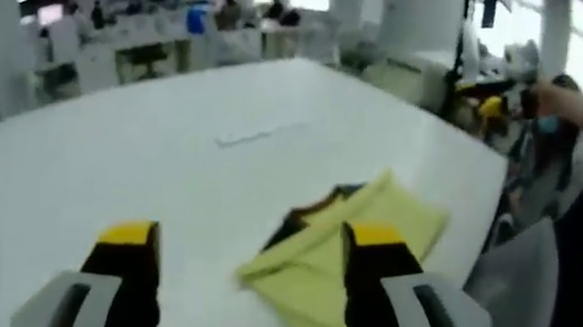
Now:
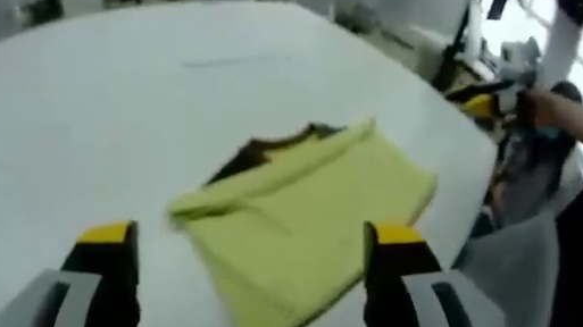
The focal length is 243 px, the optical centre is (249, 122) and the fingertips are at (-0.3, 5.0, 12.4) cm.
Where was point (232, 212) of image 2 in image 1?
[286, 268]
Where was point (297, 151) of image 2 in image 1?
[329, 212]
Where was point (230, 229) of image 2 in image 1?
[287, 282]
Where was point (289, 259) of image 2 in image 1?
[334, 297]
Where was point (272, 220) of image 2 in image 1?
[318, 270]
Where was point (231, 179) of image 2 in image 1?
[281, 244]
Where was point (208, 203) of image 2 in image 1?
[266, 265]
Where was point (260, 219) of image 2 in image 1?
[309, 271]
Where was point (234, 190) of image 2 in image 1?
[285, 251]
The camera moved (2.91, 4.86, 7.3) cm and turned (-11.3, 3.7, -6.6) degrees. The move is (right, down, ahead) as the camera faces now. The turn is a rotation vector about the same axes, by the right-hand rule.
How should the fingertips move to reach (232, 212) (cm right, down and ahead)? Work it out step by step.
In image 1: (286, 268)
Lens distortion: too large to triangulate
Depth ≈ 24.8 cm
Right of the camera ≈ -1.8 cm
Down from the camera ≈ 9.6 cm
Offset = (right, down, depth) - fingertips = (-1.8, 9.6, 24.8) - (-0.3, 5.0, 12.4) = (-1.5, 4.6, 12.4) cm
Between the fingers? no
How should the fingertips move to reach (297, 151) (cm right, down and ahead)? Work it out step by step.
In image 1: (329, 212)
Lens distortion: too large to triangulate
Depth ≈ 33.4 cm
Right of the camera = (x - centre x) · depth / focal length = (297 - 249) · 33.4 / 243 = 6.6 cm
Down from the camera = (y - centre y) · depth / focal length = (151 - 122) · 33.4 / 243 = 4.0 cm
Offset = (right, down, depth) - fingertips = (6.6, 4.0, 33.4) - (-0.3, 5.0, 12.4) = (6.9, -1.0, 21.0) cm
Between the fingers? no
